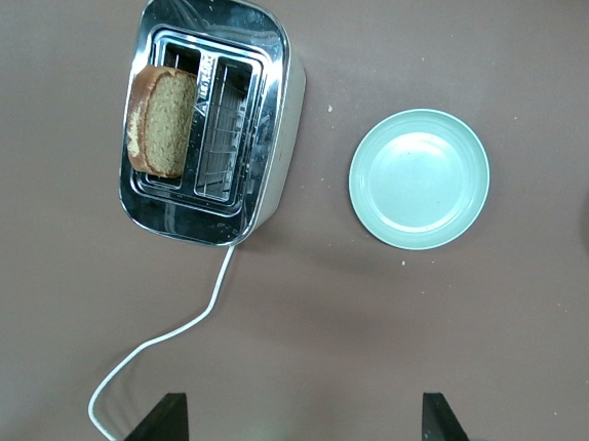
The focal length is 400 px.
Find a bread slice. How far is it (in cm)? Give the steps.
Pixel: (162, 94)
Edge pixels: (149, 173), (167, 67)
Size in the image = √((167 - 149)² + (173 - 67)²) = 108 px
Real size ≈ 10.0 cm
Distance = focal length · real size / size in the image = 400 · 10.0 / 108 = 37.0 cm
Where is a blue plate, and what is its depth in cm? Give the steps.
Pixel: (421, 173)
Edge pixels: (368, 229), (469, 129)
Size in the image = √((469 - 368)² + (229 - 129)²) = 142 px
Real size ≈ 19.8 cm
Distance = focal length · real size / size in the image = 400 · 19.8 / 142 = 55.8 cm
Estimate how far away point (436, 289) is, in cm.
62.5
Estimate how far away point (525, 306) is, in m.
0.628
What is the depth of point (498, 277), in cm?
61.8
